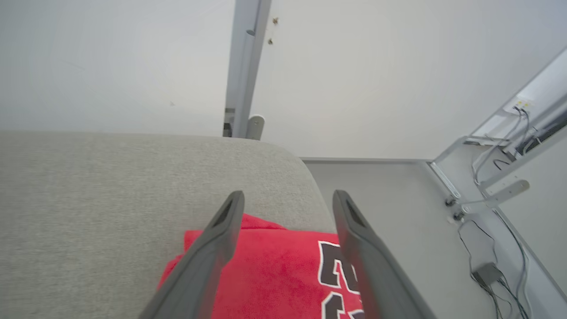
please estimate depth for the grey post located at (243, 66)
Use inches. ~19.5 in
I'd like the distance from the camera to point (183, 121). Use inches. ~18.7 in
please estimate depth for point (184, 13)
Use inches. ~13.1 in
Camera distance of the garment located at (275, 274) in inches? ~8.4 in
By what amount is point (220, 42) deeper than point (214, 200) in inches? ~3.3 in
